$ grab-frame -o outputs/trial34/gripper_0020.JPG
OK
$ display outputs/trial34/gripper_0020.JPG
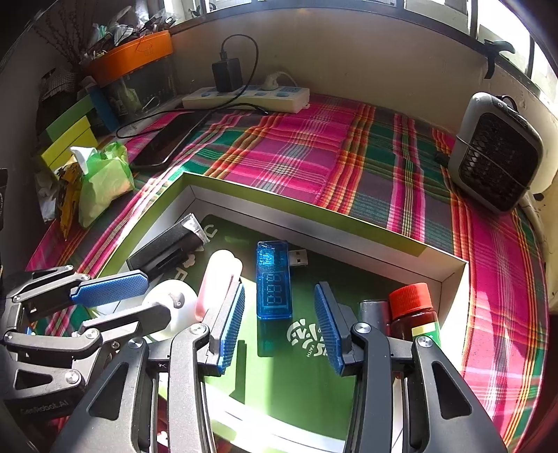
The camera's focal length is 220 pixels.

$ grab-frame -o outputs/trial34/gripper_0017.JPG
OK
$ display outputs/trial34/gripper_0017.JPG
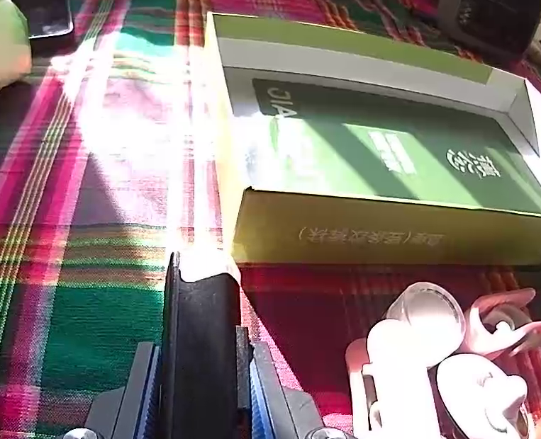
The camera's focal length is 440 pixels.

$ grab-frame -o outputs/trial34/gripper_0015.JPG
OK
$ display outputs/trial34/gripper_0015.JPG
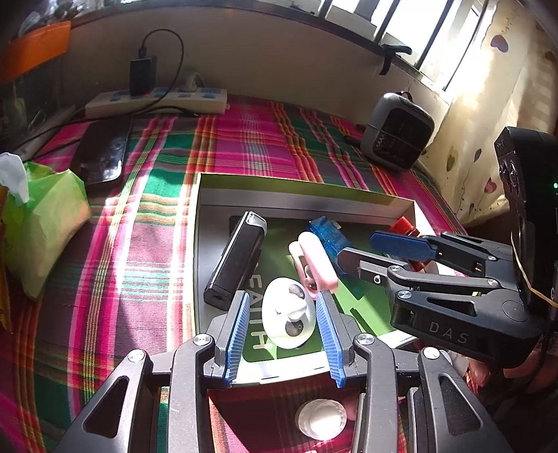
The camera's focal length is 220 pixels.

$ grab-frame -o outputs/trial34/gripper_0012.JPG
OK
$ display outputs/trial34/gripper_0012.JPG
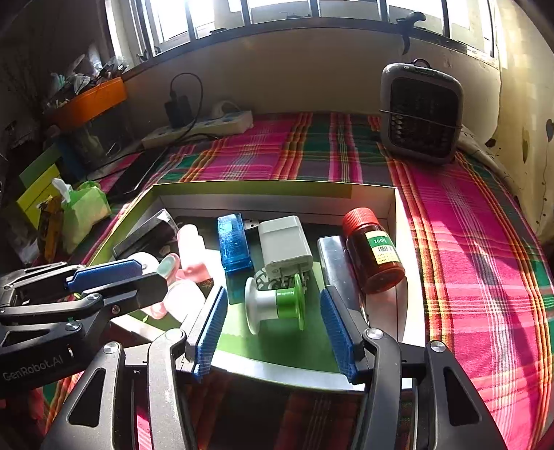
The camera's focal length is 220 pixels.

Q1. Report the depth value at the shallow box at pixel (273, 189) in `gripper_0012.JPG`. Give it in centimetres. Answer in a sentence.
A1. Measured from the camera, the shallow box at pixel (273, 189) in `gripper_0012.JPG` is 19.0cm away.

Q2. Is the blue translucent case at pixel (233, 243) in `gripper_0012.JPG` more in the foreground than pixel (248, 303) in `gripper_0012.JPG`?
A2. No.

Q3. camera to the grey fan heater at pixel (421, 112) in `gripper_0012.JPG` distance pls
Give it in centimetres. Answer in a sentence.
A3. From the look of it, the grey fan heater at pixel (421, 112) in `gripper_0012.JPG` is 21.5cm from the camera.

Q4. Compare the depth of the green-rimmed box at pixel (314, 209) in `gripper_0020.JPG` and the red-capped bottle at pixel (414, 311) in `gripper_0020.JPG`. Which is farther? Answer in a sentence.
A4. Measured from the camera, the farther of the green-rimmed box at pixel (314, 209) in `gripper_0020.JPG` and the red-capped bottle at pixel (414, 311) in `gripper_0020.JPG` is the green-rimmed box.

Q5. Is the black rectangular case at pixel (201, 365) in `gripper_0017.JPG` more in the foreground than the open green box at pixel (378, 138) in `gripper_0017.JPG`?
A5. Yes.

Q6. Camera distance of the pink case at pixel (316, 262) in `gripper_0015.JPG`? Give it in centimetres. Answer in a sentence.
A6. The pink case at pixel (316, 262) in `gripper_0015.JPG` sits 15.1cm from the camera.

